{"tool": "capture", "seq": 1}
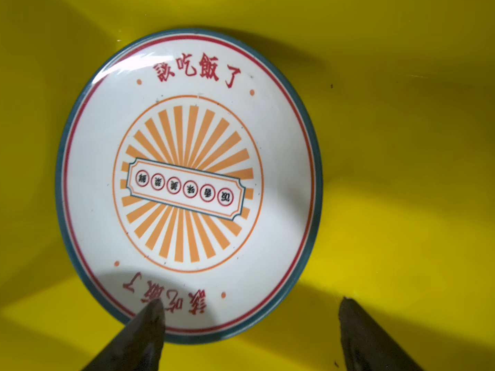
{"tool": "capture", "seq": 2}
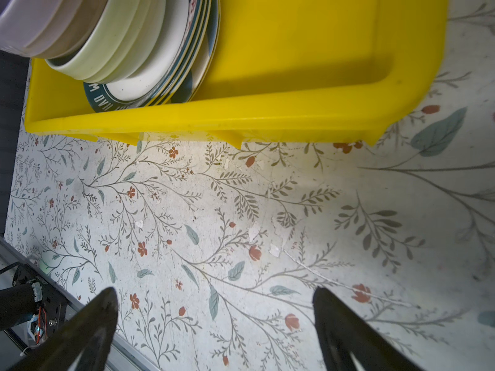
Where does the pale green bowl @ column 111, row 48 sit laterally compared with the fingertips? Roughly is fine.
Left 90 millimetres.
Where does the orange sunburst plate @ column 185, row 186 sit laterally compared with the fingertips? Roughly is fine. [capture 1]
Left 49 millimetres.
